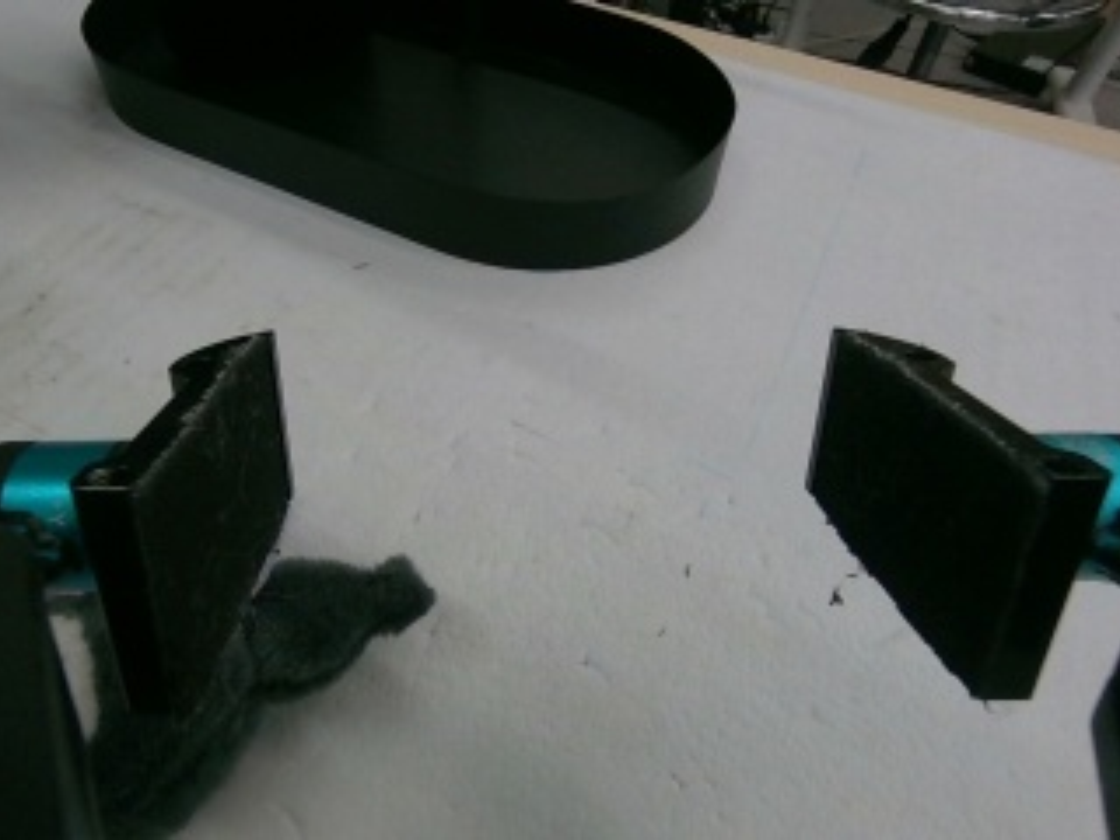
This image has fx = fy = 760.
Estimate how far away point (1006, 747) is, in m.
0.171
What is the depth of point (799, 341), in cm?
25.5
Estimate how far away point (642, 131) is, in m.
0.336
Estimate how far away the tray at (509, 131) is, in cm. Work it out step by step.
Physical size: about 24.3 cm
Edge pixels: (145, 134), (726, 134)
Size in pixels = 726 - 145 = 581 px
Distance from the camera = focal length * physical size / size in pixels = 760 * 24.3 / 581 = 31.8 cm
